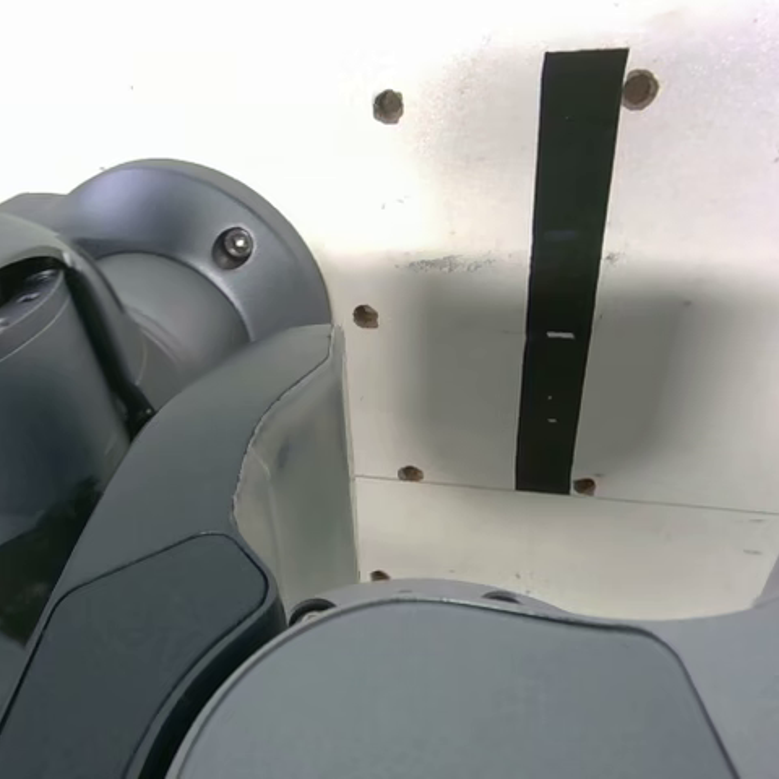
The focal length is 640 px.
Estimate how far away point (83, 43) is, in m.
0.183
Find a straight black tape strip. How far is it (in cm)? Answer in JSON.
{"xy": [580, 98], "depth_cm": 16.3}
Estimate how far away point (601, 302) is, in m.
0.192
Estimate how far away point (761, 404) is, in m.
0.199
